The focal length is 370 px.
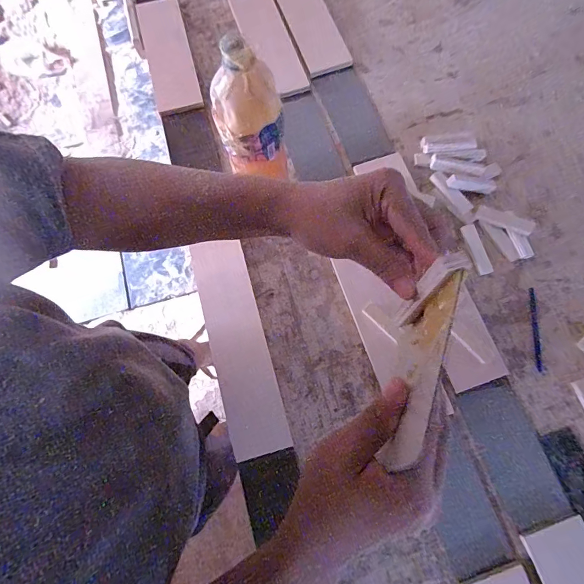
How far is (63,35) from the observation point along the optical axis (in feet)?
5.983

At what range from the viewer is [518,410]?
0.564 m

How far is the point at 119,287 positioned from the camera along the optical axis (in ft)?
4.713

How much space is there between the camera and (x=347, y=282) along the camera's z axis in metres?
0.608

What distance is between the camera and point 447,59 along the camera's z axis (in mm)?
733

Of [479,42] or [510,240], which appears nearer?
[510,240]

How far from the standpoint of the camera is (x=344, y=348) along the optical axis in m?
0.597

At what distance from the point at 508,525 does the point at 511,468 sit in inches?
2.98

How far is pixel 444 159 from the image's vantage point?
0.647 metres

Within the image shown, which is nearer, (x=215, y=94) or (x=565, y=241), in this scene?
(x=215, y=94)

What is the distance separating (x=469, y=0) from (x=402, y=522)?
985 mm

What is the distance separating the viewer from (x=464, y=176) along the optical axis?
2.092 feet

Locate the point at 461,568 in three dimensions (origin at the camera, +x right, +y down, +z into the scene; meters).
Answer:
(0.235, 0.382, 0.514)

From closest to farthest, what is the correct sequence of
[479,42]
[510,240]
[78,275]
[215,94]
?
[215,94], [510,240], [479,42], [78,275]

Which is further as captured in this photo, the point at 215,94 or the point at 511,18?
the point at 511,18

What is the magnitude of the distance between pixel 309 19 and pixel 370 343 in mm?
675

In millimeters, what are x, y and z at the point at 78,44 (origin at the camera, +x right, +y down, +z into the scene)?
(-1037, -1205, 1808)

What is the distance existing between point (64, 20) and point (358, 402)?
2297mm

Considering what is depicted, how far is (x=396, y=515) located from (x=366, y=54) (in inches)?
32.40

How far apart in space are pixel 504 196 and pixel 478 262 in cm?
14.0

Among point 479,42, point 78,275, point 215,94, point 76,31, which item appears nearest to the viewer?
point 215,94

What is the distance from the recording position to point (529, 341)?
1.948ft

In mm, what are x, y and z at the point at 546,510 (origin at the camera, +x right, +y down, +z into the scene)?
(365, 314, 534)
